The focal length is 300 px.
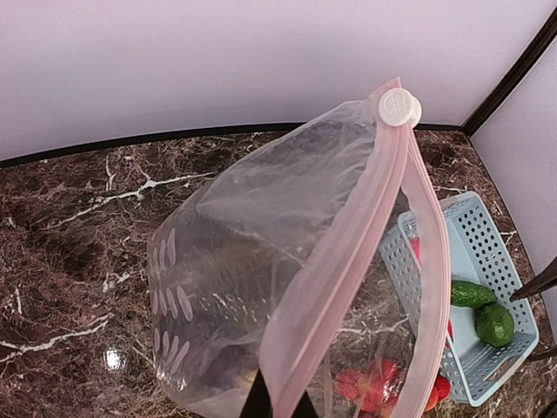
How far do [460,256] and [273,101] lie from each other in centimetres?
44.4

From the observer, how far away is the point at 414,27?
40.5 centimetres

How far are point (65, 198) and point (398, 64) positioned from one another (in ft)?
2.03

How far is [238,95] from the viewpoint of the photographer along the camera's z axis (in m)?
0.48

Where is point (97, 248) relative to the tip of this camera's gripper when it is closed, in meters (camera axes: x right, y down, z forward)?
(-0.247, 0.000, 0.278)

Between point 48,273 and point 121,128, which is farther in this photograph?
point 121,128

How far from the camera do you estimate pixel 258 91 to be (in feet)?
1.57

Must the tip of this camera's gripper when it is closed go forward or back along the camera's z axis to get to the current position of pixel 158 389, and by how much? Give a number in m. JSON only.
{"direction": "forward", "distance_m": 0.210}

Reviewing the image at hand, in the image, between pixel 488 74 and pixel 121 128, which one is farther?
pixel 488 74

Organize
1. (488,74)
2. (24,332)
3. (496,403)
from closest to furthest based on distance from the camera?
(24,332) < (496,403) < (488,74)

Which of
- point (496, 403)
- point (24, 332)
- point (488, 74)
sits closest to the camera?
point (24, 332)

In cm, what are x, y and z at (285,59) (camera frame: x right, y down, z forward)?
(2.4, -23.8, 43.1)

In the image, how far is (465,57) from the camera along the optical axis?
0.47 meters

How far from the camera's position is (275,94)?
0.49 meters

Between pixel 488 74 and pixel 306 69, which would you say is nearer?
pixel 306 69

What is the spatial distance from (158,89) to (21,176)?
0.961ft

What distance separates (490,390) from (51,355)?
1.943 feet

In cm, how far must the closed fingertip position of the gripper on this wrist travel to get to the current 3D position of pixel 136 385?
31.2

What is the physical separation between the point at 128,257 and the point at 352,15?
0.48m

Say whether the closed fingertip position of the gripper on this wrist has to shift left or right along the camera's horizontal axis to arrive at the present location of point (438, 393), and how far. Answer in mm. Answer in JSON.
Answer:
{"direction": "right", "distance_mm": 213}

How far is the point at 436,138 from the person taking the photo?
61.8 cm

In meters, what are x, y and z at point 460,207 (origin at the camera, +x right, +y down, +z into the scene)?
(0.335, -0.005, 0.454)

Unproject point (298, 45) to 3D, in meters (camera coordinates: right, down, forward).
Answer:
(0.043, -0.253, 0.412)

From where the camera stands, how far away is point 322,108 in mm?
547

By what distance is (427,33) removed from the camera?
41.7 cm

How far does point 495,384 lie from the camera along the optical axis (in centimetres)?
28.3

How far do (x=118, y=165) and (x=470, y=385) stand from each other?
64.9cm
